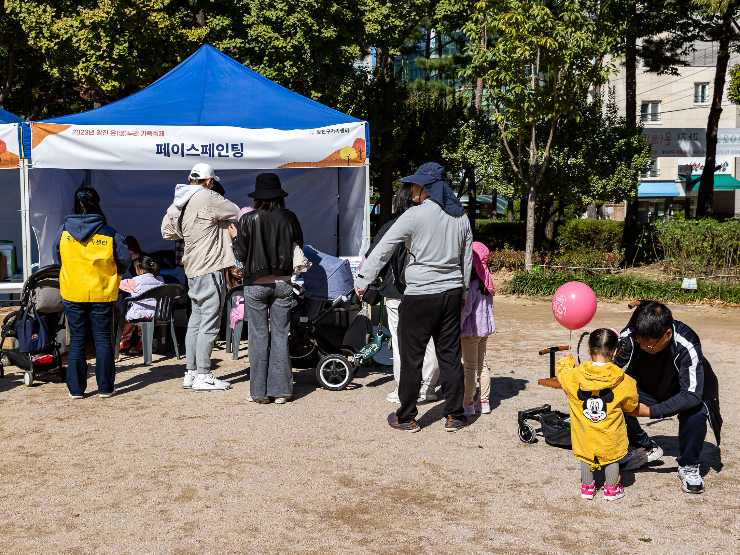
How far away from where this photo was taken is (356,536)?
3.65 meters

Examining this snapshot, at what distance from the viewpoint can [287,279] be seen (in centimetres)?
607

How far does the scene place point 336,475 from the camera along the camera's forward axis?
14.7 ft

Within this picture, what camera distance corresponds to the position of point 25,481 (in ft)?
14.2

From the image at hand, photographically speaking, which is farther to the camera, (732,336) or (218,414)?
(732,336)

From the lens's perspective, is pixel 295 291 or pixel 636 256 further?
pixel 636 256

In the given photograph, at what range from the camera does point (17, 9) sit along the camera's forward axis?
14992 millimetres

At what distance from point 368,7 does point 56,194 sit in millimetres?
9678

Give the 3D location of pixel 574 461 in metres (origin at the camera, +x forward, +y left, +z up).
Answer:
(4.73, -1.28, -1.15)

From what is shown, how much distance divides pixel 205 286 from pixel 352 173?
142 inches

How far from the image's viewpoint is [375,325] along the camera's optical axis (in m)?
9.20

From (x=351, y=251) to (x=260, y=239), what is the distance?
4044 millimetres

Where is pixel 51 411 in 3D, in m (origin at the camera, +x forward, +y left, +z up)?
(5.87, 2.50, -1.05)

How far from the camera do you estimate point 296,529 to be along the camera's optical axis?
3708 mm

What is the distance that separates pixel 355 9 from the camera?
16.2m

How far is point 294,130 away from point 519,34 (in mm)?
6662

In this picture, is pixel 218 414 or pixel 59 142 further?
pixel 59 142

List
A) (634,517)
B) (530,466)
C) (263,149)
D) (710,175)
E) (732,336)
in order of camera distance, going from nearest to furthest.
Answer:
1. (634,517)
2. (530,466)
3. (263,149)
4. (732,336)
5. (710,175)

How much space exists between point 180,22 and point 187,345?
470 inches

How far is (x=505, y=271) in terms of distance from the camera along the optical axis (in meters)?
17.3

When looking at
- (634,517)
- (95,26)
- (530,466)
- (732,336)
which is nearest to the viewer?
(634,517)

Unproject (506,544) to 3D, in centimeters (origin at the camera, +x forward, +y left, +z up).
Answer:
(355, -64, -126)

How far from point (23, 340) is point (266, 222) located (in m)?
2.57
